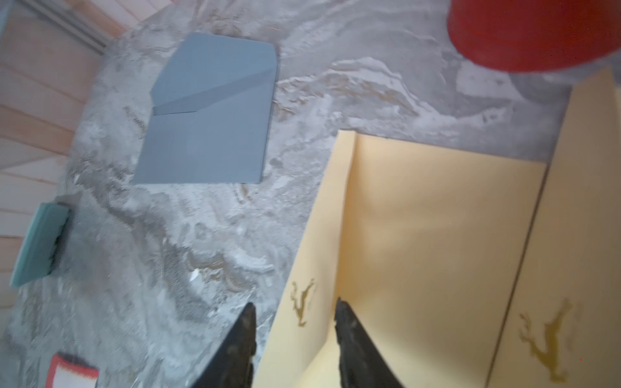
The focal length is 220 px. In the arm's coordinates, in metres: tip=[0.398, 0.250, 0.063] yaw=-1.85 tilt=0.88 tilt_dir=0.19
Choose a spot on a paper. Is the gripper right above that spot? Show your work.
Paper: at (423, 248)
Spot straight below the gripper: (335, 300)
Error right in the image ≈ 0.051 m
Error up in the image ≈ 0.028 m
Image right, in the arm's axes = (cos(yaw), sin(yaw)) = (cos(-1.85), sin(-1.85)) = (-0.276, -0.961)
Image up, in the arm's axes = (-sin(yaw), cos(yaw)) = (0.961, -0.276)
Move = error right × image right + error up × image up = 0.051 × (-0.276, -0.961) + 0.028 × (0.961, -0.276) = (0.013, -0.057) m
New position = tip + move = (0.398, 0.250) + (0.013, -0.057) = (0.411, 0.193) m
Length of the move = √(0.013² + (-0.057)²) = 0.058 m
Lined up (within 0.02 m)? 0.058 ≥ 0.02, so no
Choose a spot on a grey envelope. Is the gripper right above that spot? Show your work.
Grey envelope: at (212, 92)
Spot straight below the gripper: (335, 300)
Error right in the image ≈ -0.135 m
Error up in the image ≈ 0.191 m
Image right, in the arm's axes = (cos(yaw), sin(yaw)) = (cos(-1.85), sin(-1.85)) = (-0.276, -0.961)
Image up, in the arm's axes = (-sin(yaw), cos(yaw)) = (0.961, -0.276)
Move = error right × image right + error up × image up = -0.135 × (-0.276, -0.961) + 0.191 × (0.961, -0.276) = (0.221, 0.077) m
New position = tip + move = (0.398, 0.250) + (0.221, 0.077) = (0.619, 0.327) m
Length of the move = √(0.221² + 0.077²) = 0.234 m
Lined up (within 0.02 m)? 0.234 ≥ 0.02, so no
